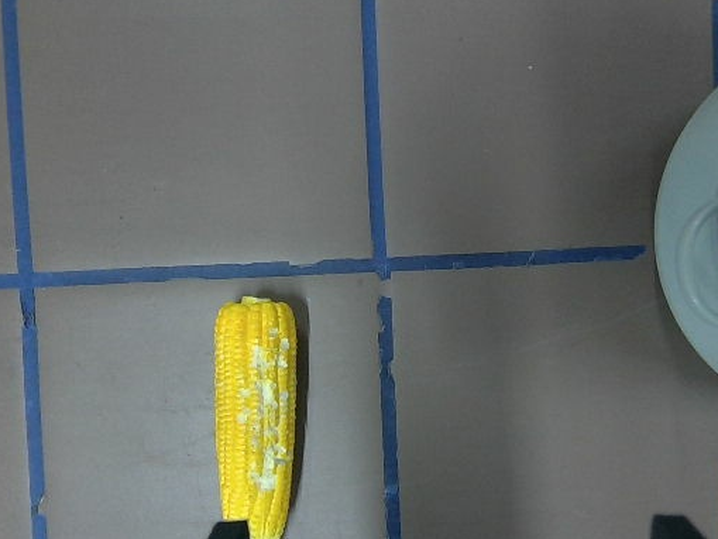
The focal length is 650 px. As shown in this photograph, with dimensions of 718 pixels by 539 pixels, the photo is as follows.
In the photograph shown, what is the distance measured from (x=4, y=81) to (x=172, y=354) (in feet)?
0.696

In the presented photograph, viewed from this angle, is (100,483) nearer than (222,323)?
No

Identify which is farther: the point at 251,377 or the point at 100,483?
the point at 100,483

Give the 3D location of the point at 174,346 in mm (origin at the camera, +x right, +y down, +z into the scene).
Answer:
(-124, 52, 447)

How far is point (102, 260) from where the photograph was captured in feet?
1.471

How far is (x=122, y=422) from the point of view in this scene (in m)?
0.446

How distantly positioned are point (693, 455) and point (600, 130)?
0.771 feet

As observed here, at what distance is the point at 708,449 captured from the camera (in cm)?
44.0

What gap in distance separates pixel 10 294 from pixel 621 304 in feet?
1.355

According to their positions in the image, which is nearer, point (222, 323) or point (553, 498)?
point (222, 323)

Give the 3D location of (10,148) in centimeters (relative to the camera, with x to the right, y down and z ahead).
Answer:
(-23.1, -8.0, 45.0)

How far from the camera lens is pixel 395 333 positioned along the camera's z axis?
0.445 metres

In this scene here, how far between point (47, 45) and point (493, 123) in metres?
0.301

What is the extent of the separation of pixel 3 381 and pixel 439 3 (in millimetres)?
388

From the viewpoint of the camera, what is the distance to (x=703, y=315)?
35.0 centimetres

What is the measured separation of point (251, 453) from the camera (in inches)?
15.75

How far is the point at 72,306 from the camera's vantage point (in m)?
0.448

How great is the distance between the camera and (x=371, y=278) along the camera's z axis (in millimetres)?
446

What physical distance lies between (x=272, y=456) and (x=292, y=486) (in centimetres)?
5.2

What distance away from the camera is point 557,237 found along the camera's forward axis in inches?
17.49

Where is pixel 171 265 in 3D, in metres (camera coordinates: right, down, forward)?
(-0.126, -0.002, 0.448)
